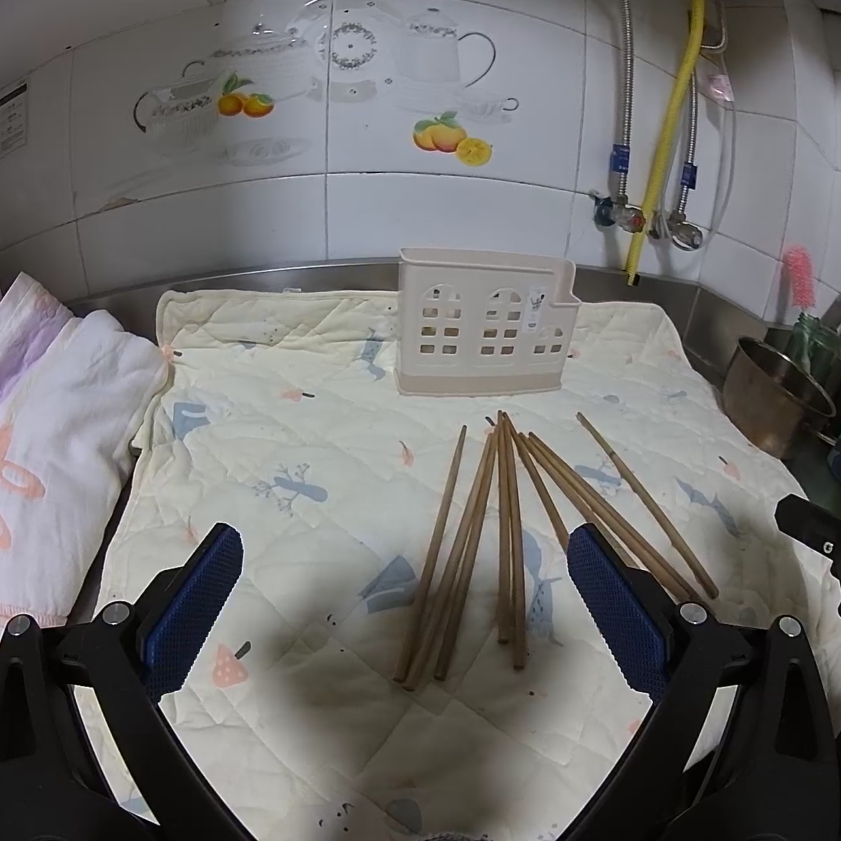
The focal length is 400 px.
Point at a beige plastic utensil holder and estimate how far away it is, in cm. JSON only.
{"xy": [486, 320], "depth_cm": 38.2}
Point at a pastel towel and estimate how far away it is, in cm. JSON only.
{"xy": [68, 417], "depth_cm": 25.3}
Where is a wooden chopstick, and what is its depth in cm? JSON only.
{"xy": [457, 455], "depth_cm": 34.9}
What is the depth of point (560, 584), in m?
0.24
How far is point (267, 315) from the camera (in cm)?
43.0
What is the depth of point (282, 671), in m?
0.19
